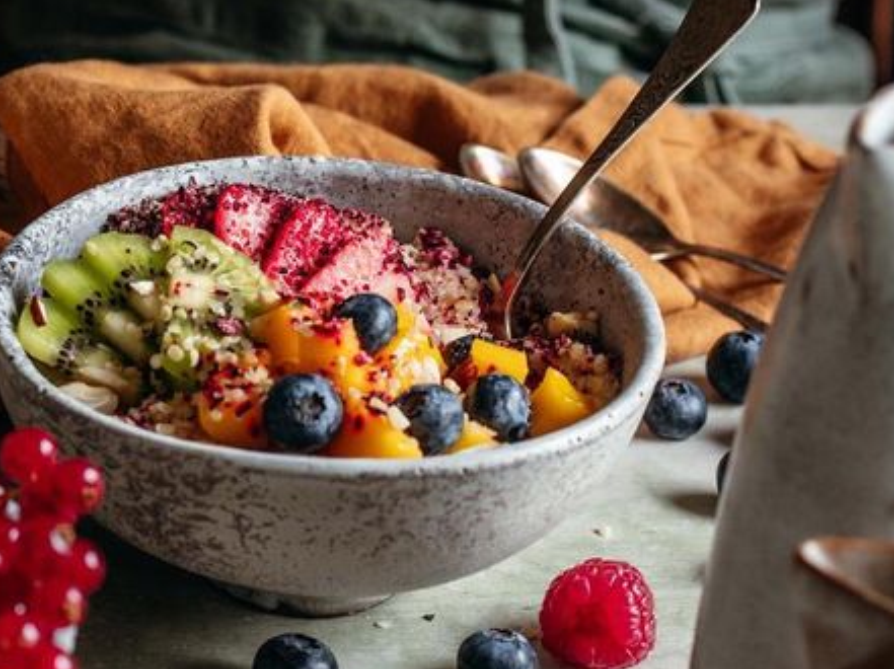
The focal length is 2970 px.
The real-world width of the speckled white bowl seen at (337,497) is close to 135 millimeters.
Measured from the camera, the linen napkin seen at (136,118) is 797 millimeters away.
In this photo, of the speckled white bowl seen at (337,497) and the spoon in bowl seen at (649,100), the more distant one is the spoon in bowl.
